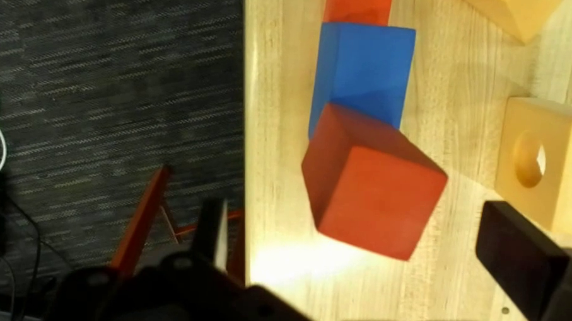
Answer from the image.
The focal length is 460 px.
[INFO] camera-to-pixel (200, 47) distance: 122 cm
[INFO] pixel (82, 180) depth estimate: 132 cm
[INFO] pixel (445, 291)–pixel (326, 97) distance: 24 cm
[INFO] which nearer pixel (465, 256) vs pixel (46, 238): pixel (465, 256)
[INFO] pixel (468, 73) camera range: 34 cm
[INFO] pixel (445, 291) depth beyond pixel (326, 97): 15 cm
